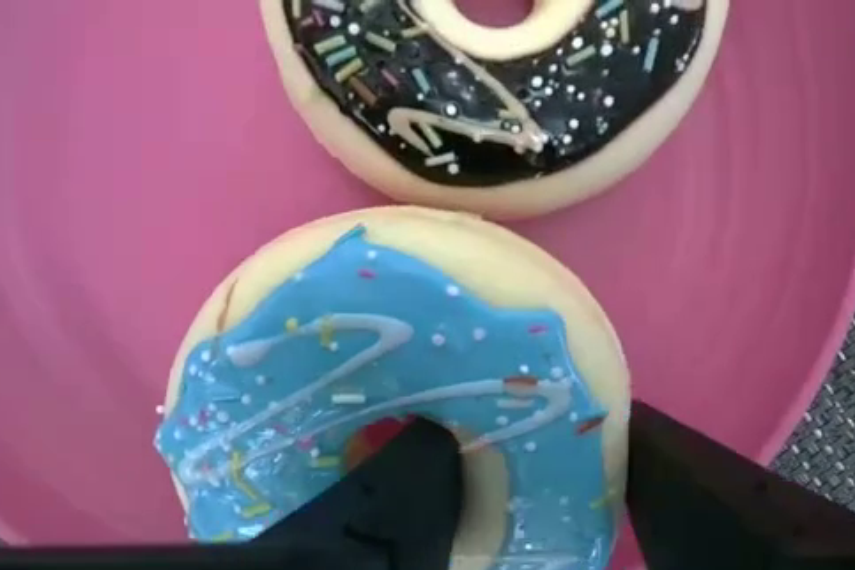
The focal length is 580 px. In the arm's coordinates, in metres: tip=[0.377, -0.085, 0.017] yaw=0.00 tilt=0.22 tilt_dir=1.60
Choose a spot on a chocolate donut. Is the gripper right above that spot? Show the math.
Chocolate donut: pixel (491, 80)
Spot straight below the gripper: (540, 421)
Gap right in the image ≈ -0.009 m
Gap up in the image ≈ 0.059 m
Image right, in the arm's axes = (cos(yaw), sin(yaw)) = (cos(0.00), sin(0.00)) = (1.000, 0.000)
Image up, in the arm's axes = (-sin(yaw), cos(yaw)) = (0.000, 1.000)
Move = gap right · image right + gap up · image up = -0.009 · (1.000, 0.000) + 0.059 · (0.000, 1.000) = (-0.009, 0.059) m
Goal = tip + move = (0.377, -0.085) + (-0.009, 0.059) = (0.368, -0.026) m
Distance to move = √((-0.009)² + 0.059²) = 0.060 m
Lined up (within 0.02 m)? 0.060 ≥ 0.02, so no
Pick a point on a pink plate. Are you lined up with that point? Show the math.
Pink plate: pixel (75, 266)
Spot straight below the gripper: (540, 421)
Gap right in the image ≈ -0.098 m
Gap up in the image ≈ 0.028 m
Image right, in the arm's axes = (cos(yaw), sin(yaw)) = (cos(0.00), sin(0.00)) = (1.000, 0.000)
Image up, in the arm's axes = (-sin(yaw), cos(yaw)) = (0.000, 1.000)
Move = gap right · image right + gap up · image up = -0.098 · (1.000, 0.000) + 0.028 · (0.000, 1.000) = (-0.098, 0.028) m
Goal = tip + move = (0.377, -0.085) + (-0.098, 0.028) = (0.279, -0.057) m
Distance to move = √((-0.098)² + 0.028²) = 0.102 m
Lined up (within 0.02 m)? 0.102 ≥ 0.02, so no
